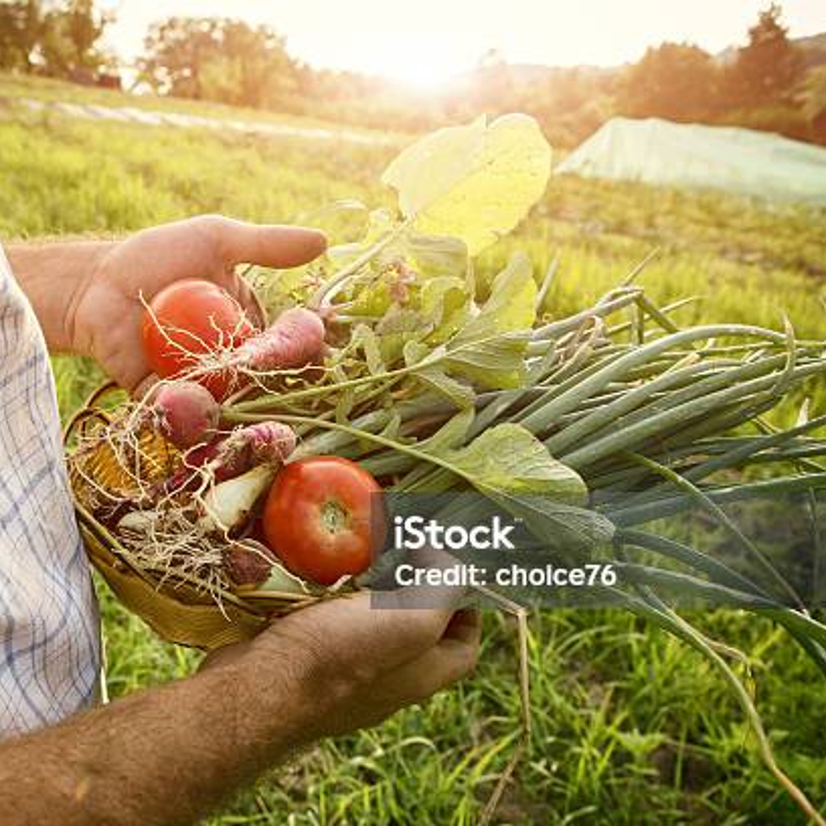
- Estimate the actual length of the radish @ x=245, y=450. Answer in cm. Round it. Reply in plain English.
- Roughly 6 cm at its longest.
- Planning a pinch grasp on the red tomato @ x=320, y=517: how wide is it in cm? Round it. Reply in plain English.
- 7 cm
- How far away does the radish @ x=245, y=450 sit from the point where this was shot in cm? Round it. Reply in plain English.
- It's about 75 cm away.
